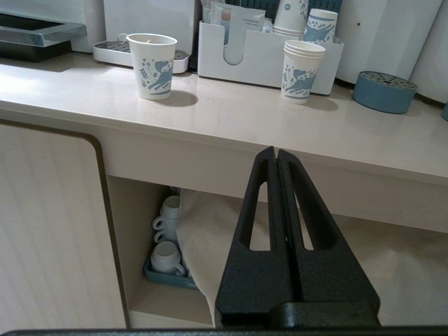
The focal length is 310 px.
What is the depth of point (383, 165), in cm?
42.6
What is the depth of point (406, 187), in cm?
44.3
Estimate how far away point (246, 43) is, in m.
0.590
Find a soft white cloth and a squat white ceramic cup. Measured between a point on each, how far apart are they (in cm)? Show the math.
Soft white cloth: at (410, 258), depth ≈ 68.6 cm
Squat white ceramic cup: at (304, 54), depth ≈ 52.9 cm
Gap in the image plane ≈ 48.2 cm
Depth gap = 68.6 - 52.9 = 15.7 cm
Total distance = √(gap in the image plane² + depth gap²) = √(48.2² + 15.7²) = 50.7 cm
